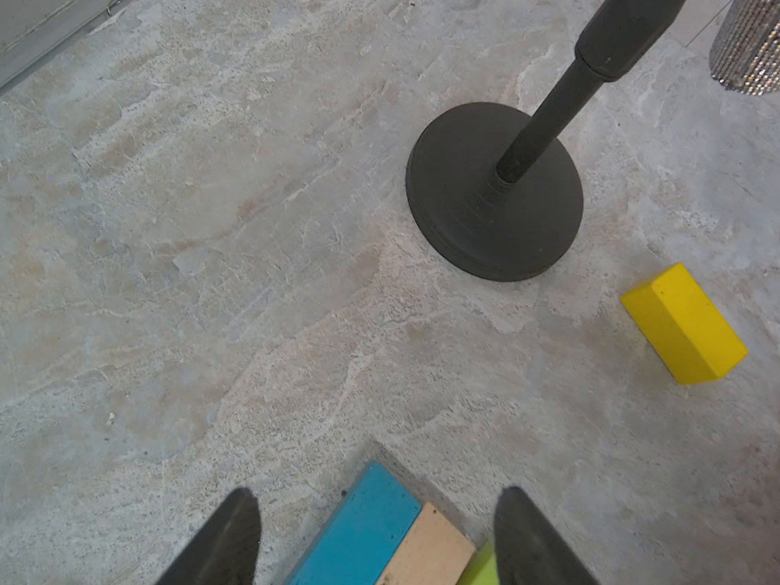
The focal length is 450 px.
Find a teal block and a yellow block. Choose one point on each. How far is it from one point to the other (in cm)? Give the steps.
Teal block: pixel (340, 567), depth ≈ 18.9 cm
Yellow block: pixel (696, 342), depth ≈ 24.2 cm
Difference in the image plane ≈ 20.1 cm
Depth difference = 24.2 − 18.9 = 5.3 cm
Distance = √(difference in the image plane² + depth difference²) = √(20.1² + 5.3²) = 20.8 cm
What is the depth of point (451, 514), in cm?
21.6
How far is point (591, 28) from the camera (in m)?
0.17
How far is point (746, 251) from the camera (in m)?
0.30
